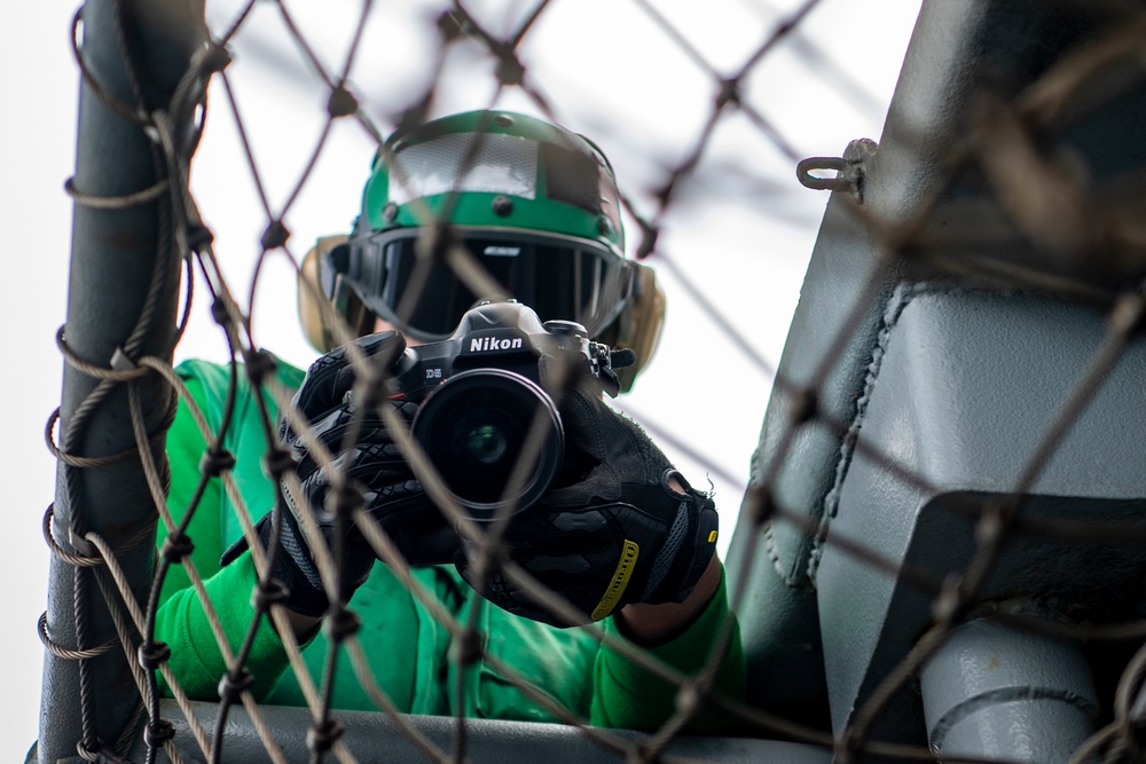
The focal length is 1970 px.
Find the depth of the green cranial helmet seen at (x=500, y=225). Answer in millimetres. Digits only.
1539
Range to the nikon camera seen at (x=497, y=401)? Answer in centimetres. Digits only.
105.9
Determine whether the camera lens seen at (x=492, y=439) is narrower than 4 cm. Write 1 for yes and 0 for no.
0
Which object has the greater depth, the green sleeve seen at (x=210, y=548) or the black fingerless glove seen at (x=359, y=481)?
green sleeve
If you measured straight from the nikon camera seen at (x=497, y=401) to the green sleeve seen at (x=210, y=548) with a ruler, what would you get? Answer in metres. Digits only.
0.423
